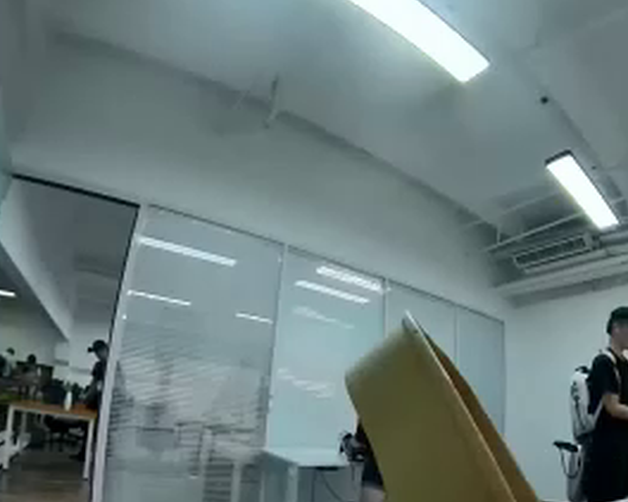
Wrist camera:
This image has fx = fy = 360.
Report the depth value at the spot at pixel column 545, row 265. Give it in metres. Number only.
Answer: 4.6
Of the spot at pixel column 79, row 122 and the spot at pixel column 243, row 151, which has the smaller depth?
Answer: spot at pixel column 79, row 122
Looking at this photo, is the spot at pixel column 239, row 469 farther from the camera than the spot at pixel column 465, row 105? Yes or no?
Answer: no
How far into the scene is the spot at pixel column 203, row 79, counting from the camera? Give it in metres. Number only.
Answer: 3.4
